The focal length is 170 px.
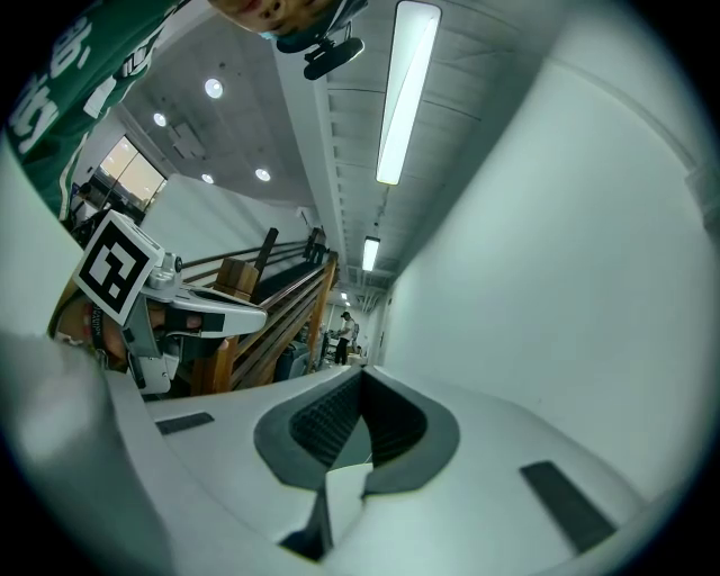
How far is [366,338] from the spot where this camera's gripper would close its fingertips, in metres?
3.917

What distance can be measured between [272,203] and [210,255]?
149.3 centimetres

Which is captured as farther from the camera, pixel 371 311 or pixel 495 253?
pixel 371 311

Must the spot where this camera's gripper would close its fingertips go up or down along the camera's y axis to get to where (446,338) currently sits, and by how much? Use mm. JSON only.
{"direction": "down", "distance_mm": 275}

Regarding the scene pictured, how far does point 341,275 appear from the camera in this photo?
12.120 ft

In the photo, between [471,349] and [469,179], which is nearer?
[471,349]

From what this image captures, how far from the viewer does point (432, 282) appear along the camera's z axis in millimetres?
1402

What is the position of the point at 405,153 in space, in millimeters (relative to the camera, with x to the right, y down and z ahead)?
(272, -848, 919)

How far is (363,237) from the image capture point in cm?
270.5

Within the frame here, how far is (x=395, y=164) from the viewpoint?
1.015m

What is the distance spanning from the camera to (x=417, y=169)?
1.314m

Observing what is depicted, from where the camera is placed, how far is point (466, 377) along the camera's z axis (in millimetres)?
667

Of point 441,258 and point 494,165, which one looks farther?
point 441,258

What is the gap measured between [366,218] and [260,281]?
238.9 centimetres

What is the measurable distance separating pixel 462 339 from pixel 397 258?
8.138 feet

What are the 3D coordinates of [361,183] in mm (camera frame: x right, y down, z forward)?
(-16, -1065, 1634)

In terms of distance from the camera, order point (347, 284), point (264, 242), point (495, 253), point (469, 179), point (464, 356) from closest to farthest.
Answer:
point (495, 253), point (464, 356), point (469, 179), point (264, 242), point (347, 284)

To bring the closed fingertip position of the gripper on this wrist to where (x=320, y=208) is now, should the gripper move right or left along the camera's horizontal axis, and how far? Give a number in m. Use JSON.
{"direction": "left", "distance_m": 0.503}

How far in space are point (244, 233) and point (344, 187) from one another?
1830 mm

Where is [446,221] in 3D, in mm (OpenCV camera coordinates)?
(698, -541, 1304)

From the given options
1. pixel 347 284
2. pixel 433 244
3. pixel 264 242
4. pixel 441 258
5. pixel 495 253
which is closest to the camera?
pixel 495 253

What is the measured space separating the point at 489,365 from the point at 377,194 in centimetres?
180.7

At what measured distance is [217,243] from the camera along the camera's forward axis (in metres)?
1.884

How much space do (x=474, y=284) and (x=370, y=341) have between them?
328.6cm

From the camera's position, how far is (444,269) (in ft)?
3.929

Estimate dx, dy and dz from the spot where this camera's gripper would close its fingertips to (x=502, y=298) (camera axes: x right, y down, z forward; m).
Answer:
(0.563, 0.001, 0.462)

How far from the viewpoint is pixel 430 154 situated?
1141mm
